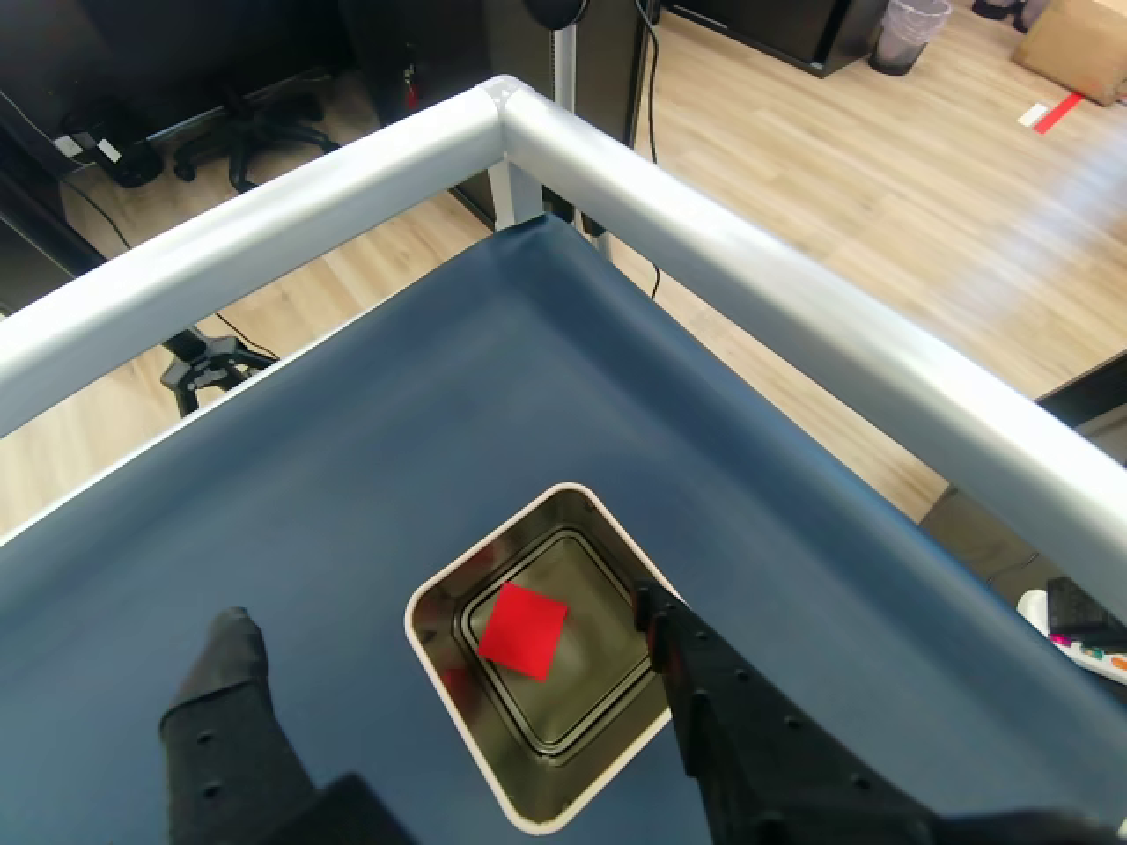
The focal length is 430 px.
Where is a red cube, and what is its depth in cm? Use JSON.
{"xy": [525, 631], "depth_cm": 19.0}
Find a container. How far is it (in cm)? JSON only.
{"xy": [594, 666], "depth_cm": 19.4}
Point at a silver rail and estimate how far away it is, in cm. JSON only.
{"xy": [793, 300], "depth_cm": 17.5}
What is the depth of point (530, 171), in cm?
24.8
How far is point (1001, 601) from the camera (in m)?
0.20
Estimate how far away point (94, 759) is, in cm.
19.3
